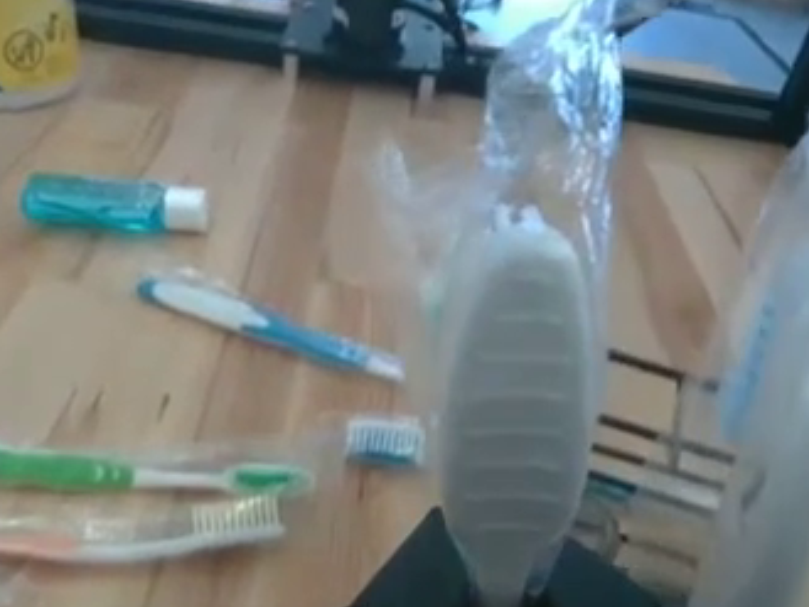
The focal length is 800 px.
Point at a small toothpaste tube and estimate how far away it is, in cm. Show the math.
Pixel: (136, 207)
Edges: (23, 199), (207, 213)
Size in pixels = √((207 - 23)² + (213 - 199)²) = 185 px
True size ≈ 9.1 cm
Depth = focal length · true size / size in pixels = 800 · 9.1 / 185 = 39.4 cm
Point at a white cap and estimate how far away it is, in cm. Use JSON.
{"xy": [185, 197], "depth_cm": 41.5}
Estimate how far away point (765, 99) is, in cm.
68.2
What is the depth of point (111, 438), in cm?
30.6
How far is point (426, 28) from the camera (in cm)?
62.6
